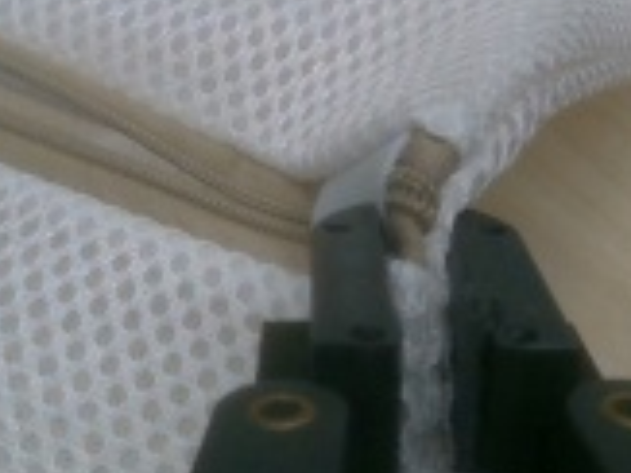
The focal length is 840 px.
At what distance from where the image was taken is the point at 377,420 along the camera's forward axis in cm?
7.7

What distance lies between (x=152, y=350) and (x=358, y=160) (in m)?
0.047

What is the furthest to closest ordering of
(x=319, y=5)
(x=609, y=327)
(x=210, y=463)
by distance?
(x=609, y=327), (x=319, y=5), (x=210, y=463)

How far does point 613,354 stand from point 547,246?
30 millimetres

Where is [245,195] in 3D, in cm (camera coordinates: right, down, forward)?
(-1.2, -0.7, 14.4)

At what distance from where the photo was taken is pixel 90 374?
11.1 centimetres

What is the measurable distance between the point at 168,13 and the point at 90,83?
0.73 inches

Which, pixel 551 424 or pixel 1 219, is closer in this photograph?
pixel 551 424

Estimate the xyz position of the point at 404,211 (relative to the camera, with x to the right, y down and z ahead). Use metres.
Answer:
(0.011, -0.003, 0.105)

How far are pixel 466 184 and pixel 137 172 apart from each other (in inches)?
2.30

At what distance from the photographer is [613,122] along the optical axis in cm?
22.6

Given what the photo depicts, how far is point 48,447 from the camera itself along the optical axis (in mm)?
109

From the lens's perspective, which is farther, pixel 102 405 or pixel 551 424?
pixel 102 405

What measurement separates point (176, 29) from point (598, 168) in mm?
123

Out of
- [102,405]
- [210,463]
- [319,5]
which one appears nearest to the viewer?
[210,463]

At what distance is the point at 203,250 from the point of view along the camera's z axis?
0.390 ft

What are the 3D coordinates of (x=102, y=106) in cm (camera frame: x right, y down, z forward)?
(-3.7, -2.3, 14.9)

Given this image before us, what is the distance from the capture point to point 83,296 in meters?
0.114

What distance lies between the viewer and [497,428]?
78mm

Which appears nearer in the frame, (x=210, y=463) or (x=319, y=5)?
(x=210, y=463)

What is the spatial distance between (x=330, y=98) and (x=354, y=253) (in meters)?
0.058

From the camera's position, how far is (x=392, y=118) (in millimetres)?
137

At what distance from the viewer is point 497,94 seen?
5.30 inches
